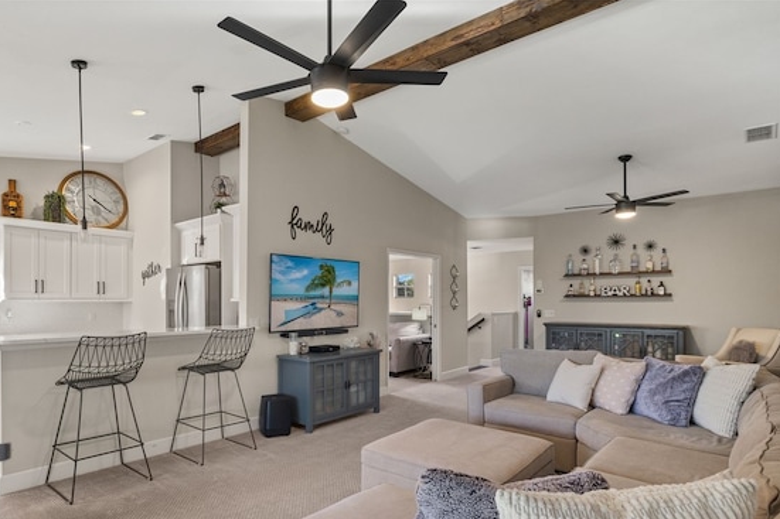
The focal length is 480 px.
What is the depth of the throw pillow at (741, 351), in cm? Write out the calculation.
Endpoints: (728, 354), (758, 354)
True size ~ 32.3 cm
Apparent size = 758 - 728 = 30 px
Distance = focal length * true size / apparent size = 480 * 32.3 / 30 = 516.8 cm
